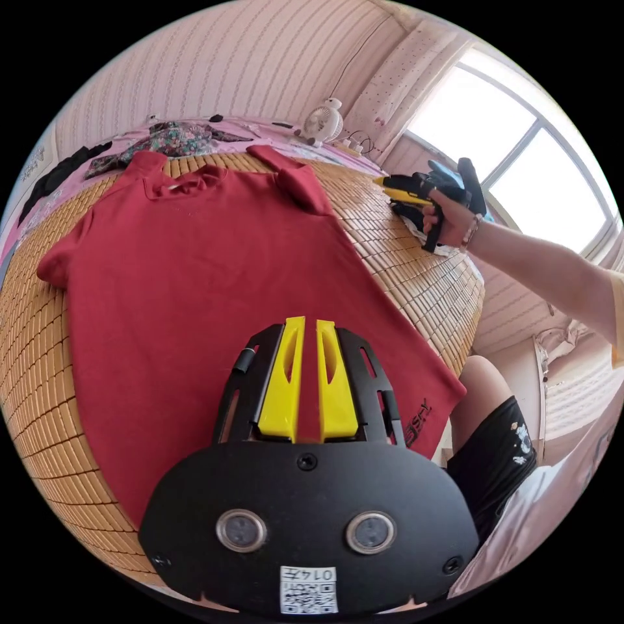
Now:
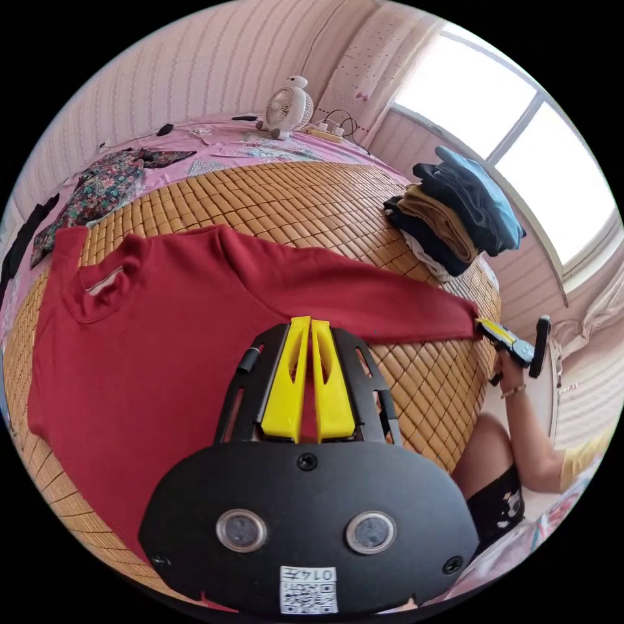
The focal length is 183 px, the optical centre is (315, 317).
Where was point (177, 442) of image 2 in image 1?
[249, 262]
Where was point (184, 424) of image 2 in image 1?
[260, 254]
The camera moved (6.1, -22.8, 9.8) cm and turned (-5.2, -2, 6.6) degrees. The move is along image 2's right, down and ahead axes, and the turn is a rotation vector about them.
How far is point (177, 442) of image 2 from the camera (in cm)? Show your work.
Match in image 1: (249, 262)
Lens distortion: too large to triangulate
Estimated depth ≈ 14.1 cm
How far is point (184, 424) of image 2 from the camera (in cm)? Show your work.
Match in image 1: (260, 254)
Lens distortion: too large to triangulate
Estimated depth ≈ 15.3 cm
